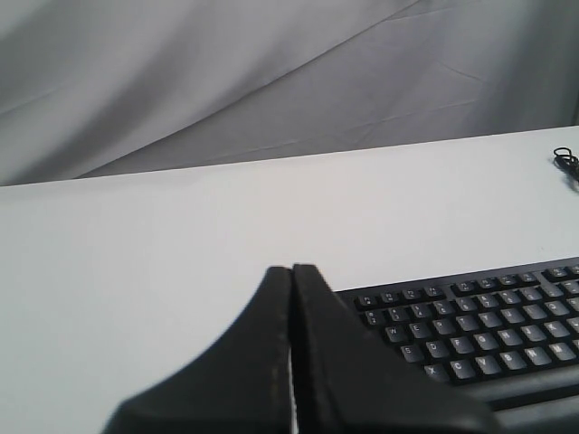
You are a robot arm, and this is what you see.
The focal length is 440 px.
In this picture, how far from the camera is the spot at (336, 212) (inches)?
Around 20.5 inches.

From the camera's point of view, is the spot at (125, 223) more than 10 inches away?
Yes

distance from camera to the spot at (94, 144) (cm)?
94.2 centimeters.

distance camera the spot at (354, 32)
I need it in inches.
37.0 inches or so.

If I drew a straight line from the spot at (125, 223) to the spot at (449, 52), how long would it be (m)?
Straight line: 0.813 meters.

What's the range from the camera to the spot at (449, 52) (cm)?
The camera is 100.3 centimeters from the spot at (449, 52).

